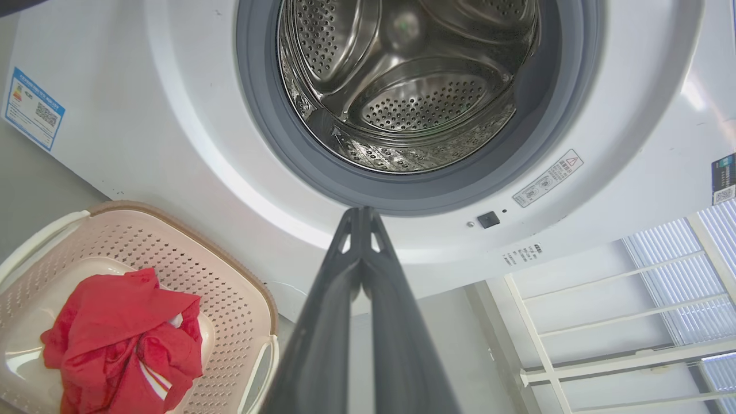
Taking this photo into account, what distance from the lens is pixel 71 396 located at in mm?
264

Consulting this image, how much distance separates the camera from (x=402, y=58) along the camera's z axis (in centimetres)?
62.6

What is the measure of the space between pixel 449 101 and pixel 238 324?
0.646 metres

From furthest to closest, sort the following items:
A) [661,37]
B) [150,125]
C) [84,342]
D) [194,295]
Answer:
1. [194,295]
2. [150,125]
3. [84,342]
4. [661,37]

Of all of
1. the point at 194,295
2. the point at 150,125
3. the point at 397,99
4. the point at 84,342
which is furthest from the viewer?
the point at 397,99

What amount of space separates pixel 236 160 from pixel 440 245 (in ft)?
0.998

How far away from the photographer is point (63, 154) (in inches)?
15.13

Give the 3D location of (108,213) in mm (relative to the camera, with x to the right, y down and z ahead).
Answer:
(-310, 16, 329)

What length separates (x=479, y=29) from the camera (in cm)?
56.8

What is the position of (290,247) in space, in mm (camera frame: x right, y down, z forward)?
(-116, 73, 433)

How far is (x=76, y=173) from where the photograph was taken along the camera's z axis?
406 millimetres

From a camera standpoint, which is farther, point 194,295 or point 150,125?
point 194,295

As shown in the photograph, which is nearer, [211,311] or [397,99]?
[211,311]

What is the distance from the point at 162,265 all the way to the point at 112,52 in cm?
30.3

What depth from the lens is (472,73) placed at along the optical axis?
0.629 metres

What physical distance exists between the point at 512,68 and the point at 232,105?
0.572 m

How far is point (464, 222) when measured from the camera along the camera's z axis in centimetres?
38.4

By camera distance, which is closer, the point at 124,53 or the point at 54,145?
the point at 124,53

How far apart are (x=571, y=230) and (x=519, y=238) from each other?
0.060 m

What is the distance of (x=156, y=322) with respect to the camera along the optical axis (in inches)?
13.19

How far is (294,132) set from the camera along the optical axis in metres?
0.372

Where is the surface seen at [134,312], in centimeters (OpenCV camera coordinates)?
(-27.8, 13.6, 32.9)

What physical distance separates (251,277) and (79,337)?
7.86 inches
